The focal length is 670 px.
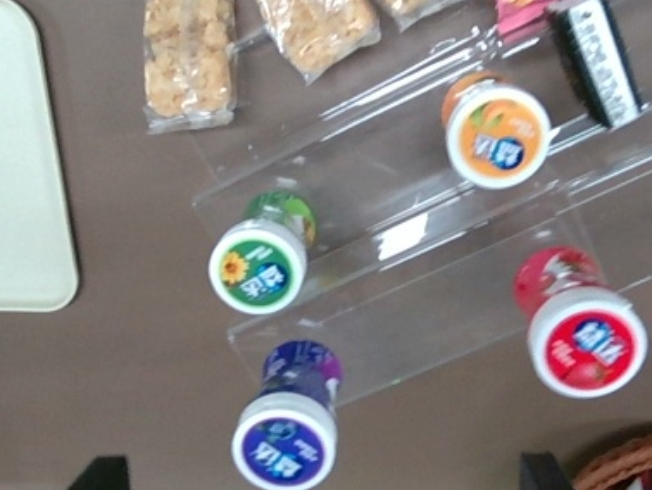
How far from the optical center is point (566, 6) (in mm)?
356

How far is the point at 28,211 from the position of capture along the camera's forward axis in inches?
22.98

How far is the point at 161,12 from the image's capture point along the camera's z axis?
487mm

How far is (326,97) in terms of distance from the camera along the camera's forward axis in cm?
52.0

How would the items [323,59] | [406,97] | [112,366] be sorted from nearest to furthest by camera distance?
1. [323,59]
2. [406,97]
3. [112,366]

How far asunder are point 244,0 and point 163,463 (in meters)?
0.440

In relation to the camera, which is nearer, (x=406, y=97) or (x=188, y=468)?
(x=406, y=97)

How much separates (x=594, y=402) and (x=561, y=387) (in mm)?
294

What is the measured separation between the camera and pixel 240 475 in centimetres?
65.9

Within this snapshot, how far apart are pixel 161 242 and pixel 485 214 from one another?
0.905 feet

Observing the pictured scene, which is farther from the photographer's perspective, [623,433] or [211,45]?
[623,433]

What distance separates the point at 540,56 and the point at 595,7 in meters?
0.086

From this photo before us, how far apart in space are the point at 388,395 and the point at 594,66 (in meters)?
0.358

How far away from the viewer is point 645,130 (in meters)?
0.493

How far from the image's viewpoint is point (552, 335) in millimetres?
320

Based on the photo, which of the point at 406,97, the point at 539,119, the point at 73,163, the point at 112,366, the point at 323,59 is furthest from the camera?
the point at 112,366

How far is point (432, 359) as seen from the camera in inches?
17.02

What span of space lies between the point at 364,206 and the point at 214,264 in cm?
18.7

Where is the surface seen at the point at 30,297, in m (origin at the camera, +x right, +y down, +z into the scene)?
(-0.263, 0.047, 0.612)

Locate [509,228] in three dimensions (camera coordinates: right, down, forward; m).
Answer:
(0.150, -0.014, 0.535)

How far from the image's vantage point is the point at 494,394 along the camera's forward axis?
59.6 cm

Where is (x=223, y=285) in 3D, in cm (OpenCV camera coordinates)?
(-6.0, 2.4, 39.8)

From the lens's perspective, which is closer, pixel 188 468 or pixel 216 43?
pixel 216 43
